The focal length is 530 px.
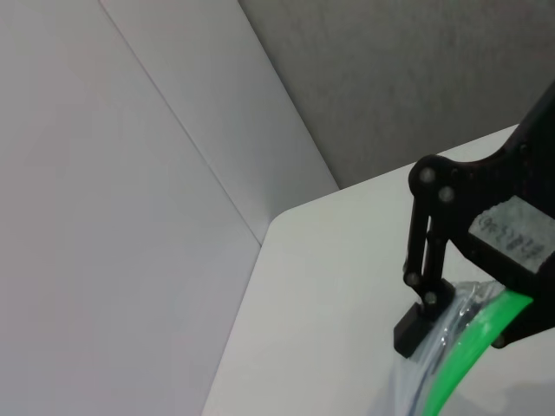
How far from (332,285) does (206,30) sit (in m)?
0.41

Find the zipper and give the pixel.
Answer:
(468, 360)

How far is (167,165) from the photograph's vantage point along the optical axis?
57.2 centimetres

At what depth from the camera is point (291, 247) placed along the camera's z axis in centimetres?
65.8

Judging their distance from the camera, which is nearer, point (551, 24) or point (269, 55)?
point (551, 24)

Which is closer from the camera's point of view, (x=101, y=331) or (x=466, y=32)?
(x=101, y=331)

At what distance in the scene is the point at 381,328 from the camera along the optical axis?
1.518 ft

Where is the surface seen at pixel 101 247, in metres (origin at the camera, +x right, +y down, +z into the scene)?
(-0.145, 0.032, 0.454)

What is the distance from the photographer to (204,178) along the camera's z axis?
629mm

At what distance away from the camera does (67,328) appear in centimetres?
40.0

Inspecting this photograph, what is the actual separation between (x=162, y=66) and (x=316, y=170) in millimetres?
427

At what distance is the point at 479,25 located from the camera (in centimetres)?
80.1

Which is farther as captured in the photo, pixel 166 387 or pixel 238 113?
pixel 238 113

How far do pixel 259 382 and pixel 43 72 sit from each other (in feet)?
1.10

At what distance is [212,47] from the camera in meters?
0.75

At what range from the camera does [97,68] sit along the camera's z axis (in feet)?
1.70

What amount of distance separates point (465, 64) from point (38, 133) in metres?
0.66

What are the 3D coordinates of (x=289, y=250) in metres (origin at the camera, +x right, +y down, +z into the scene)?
(0.022, 0.050, 0.658)
